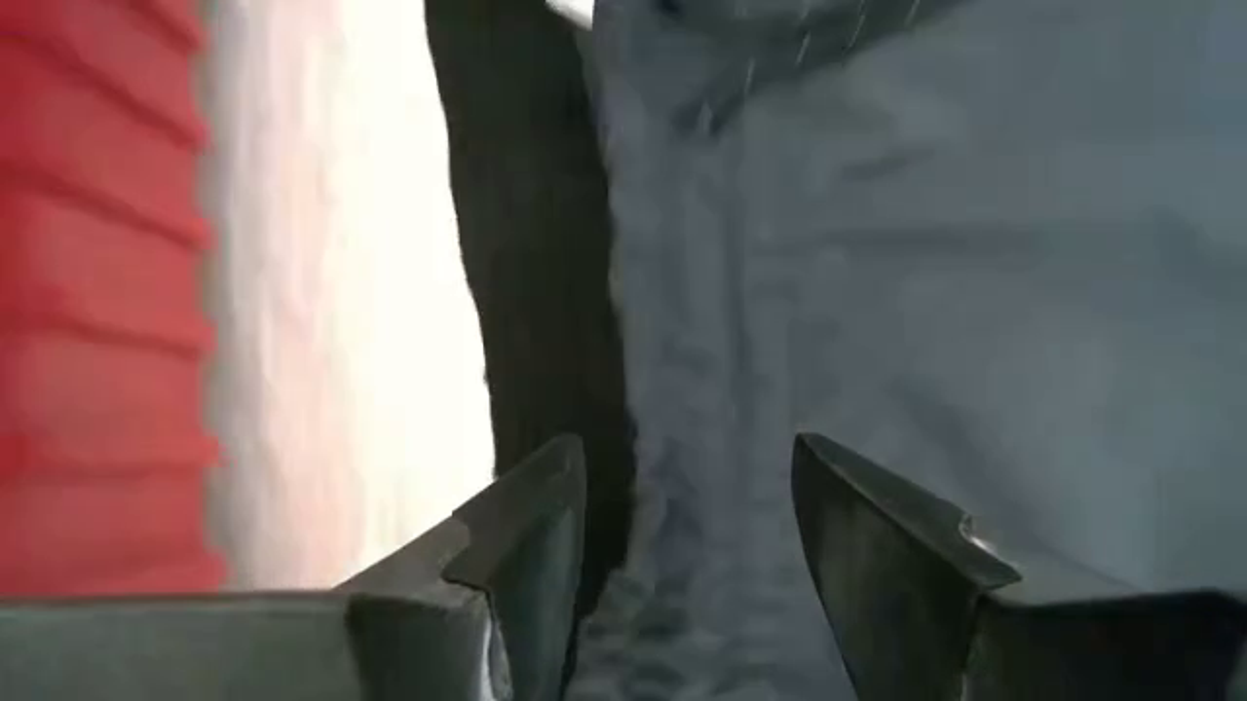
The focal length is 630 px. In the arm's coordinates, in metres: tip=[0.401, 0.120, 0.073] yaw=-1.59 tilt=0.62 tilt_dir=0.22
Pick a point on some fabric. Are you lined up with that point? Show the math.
Fabric: pixel (928, 261)
Going straight down, the gripper lands at: (709, 486)
Offset right in the picture ≈ 0.065 m
Offset up in the picture ≈ 0.061 m
Picture right, in the arm's axes = (cos(yaw), sin(yaw)) = (cos(-1.59), sin(-1.59)) = (-0.019, -1.000)
Picture up, in the arm's axes = (-sin(yaw), cos(yaw)) = (1.000, -0.019)
Move = offset right × picture right + offset up × picture up = 0.065 × (-0.019, -1.000) + 0.061 × (1.000, -0.019) = (0.060, -0.066) m
New position = tip + move = (0.401, 0.120) + (0.060, -0.066) = (0.461, 0.054) m
Distance to move = √(0.060² + (-0.066)²) = 0.089 m
Lined up (within 0.02 m)? 0.089 ≥ 0.02, so no
